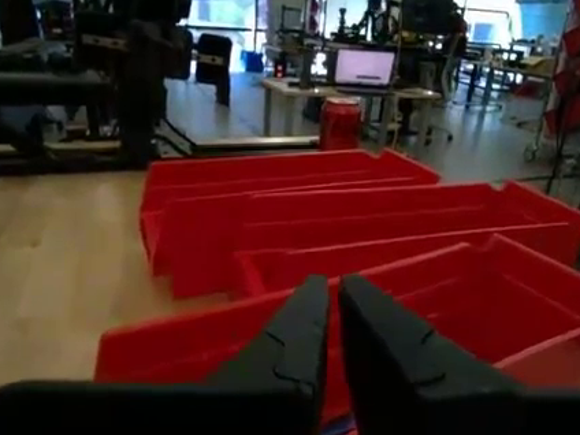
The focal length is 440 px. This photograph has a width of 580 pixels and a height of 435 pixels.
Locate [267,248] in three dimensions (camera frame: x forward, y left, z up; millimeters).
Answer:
(389, 20, -27)

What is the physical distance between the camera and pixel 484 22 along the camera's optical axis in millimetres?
4509

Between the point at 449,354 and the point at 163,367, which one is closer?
the point at 449,354

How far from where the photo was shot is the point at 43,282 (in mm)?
410

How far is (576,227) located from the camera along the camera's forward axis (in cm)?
36.2

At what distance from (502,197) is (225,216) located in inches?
10.94

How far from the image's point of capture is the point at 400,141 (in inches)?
153.81

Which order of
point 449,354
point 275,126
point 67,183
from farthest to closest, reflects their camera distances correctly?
1. point 275,126
2. point 67,183
3. point 449,354

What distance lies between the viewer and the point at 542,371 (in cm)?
22.4

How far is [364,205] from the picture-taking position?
401mm

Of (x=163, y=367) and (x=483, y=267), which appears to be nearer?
(x=163, y=367)

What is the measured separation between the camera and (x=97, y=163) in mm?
693

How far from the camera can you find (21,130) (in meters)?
0.653

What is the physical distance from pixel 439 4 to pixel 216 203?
381.9 cm

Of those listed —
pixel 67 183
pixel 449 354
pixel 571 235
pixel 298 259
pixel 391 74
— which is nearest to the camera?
pixel 449 354

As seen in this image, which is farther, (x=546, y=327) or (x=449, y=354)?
(x=546, y=327)

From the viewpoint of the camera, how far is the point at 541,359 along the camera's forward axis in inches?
8.52

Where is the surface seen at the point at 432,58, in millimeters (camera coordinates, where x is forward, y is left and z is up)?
(3524, -1140, 1271)

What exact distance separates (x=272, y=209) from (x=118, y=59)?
0.300m

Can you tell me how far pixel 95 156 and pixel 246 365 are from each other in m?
0.718

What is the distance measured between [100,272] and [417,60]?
358.6cm

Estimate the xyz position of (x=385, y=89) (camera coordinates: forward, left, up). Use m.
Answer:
(2.817, -0.605, 0.813)

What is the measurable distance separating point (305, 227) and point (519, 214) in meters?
0.212
